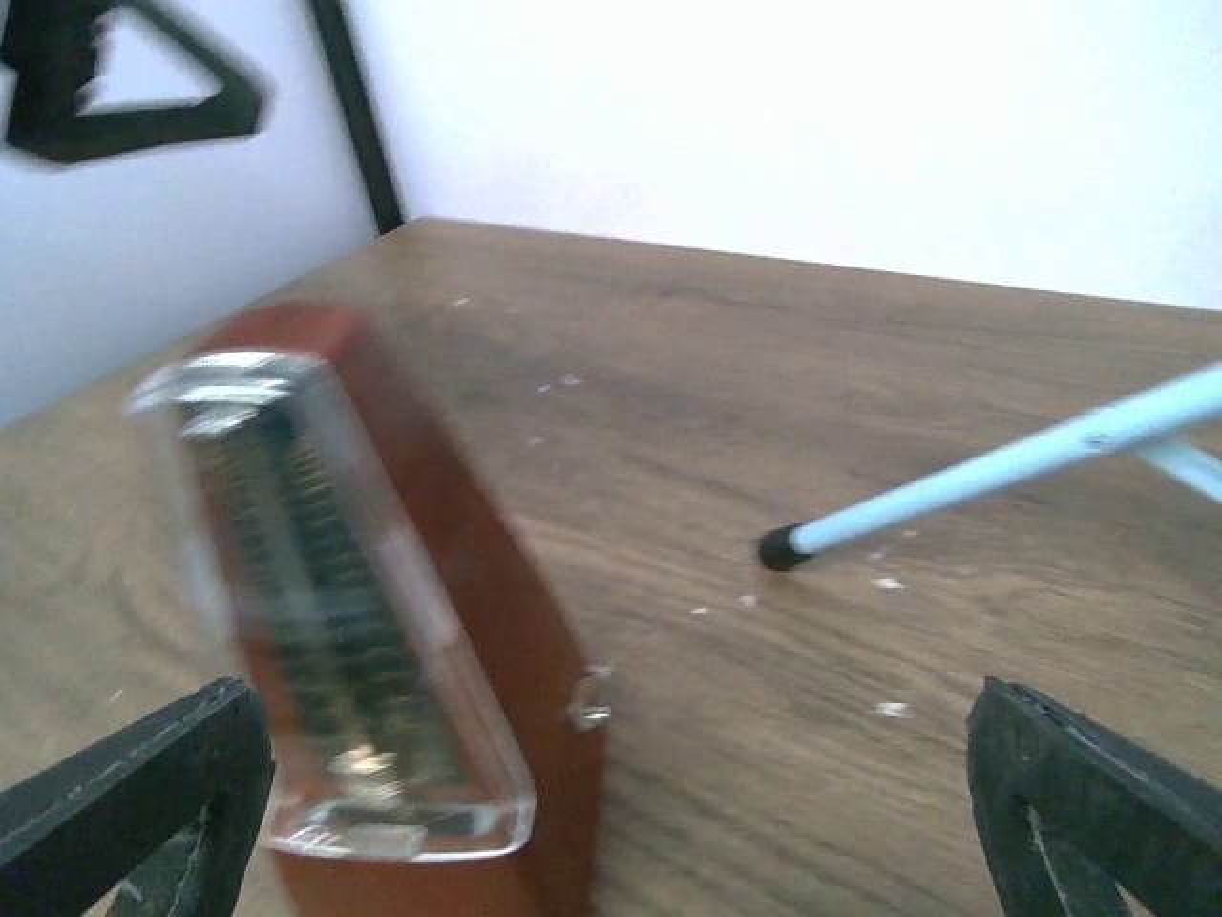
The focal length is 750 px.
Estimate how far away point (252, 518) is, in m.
0.159
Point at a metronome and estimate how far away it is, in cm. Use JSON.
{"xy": [422, 677], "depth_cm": 17.9}
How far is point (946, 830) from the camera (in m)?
0.249
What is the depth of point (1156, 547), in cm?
33.4
